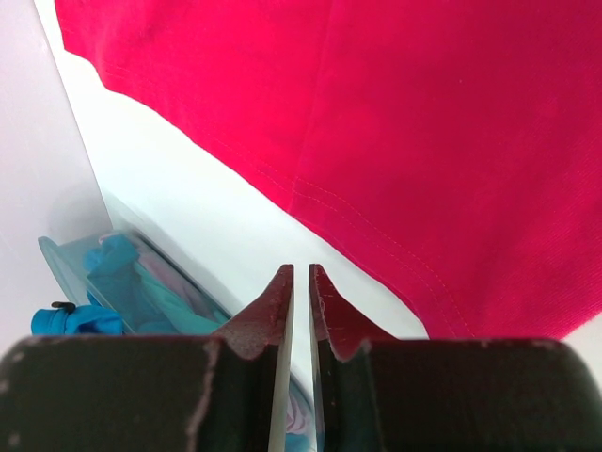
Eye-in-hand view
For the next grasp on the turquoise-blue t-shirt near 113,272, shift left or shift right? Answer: Left.
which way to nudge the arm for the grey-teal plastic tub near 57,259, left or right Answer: Left.
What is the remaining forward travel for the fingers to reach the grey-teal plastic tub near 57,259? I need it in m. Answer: About 0.143 m.
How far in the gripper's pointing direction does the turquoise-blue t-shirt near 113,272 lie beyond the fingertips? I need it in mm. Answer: About 102 mm.
